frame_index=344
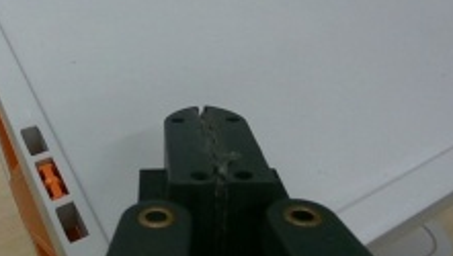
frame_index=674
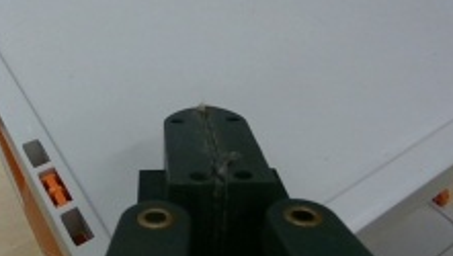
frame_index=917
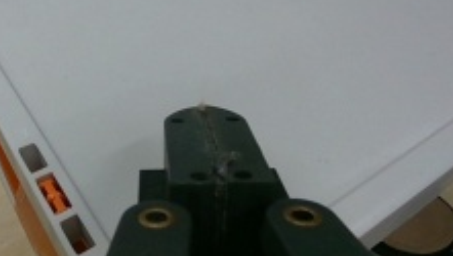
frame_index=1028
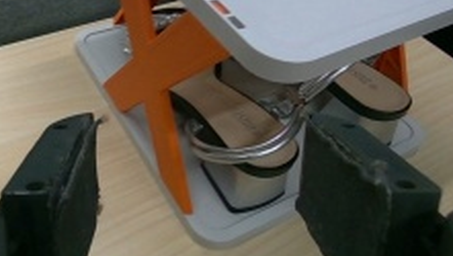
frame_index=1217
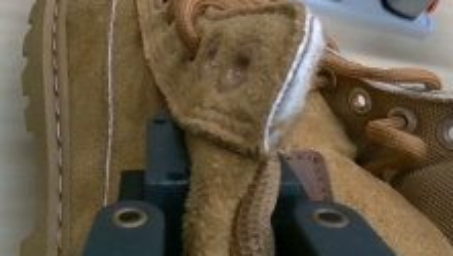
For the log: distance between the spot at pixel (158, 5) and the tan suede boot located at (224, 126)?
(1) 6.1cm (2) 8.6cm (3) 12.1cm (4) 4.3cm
(2) 8.6cm

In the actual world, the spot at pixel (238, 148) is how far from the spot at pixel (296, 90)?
1.5cm

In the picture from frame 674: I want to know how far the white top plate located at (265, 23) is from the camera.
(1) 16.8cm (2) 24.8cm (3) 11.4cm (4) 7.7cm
(1) 16.8cm

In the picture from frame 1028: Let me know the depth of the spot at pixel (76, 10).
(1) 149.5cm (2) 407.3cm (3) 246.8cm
(1) 149.5cm

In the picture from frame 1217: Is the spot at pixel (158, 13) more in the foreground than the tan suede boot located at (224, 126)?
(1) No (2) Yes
(1) No

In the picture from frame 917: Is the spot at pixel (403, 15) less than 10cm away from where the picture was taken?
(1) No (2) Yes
(1) No

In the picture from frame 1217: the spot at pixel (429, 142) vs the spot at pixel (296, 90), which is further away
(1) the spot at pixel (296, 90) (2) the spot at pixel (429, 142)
(2) the spot at pixel (429, 142)

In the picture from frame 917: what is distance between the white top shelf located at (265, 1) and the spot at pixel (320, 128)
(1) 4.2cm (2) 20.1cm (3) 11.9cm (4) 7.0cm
(4) 7.0cm

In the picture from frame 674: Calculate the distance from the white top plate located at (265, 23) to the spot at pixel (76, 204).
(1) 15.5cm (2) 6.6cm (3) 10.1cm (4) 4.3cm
(3) 10.1cm

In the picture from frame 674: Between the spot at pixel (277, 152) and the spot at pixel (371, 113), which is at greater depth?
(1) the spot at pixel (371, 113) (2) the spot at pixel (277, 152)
(1) the spot at pixel (371, 113)

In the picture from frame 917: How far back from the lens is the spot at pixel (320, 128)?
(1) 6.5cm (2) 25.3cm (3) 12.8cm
(3) 12.8cm

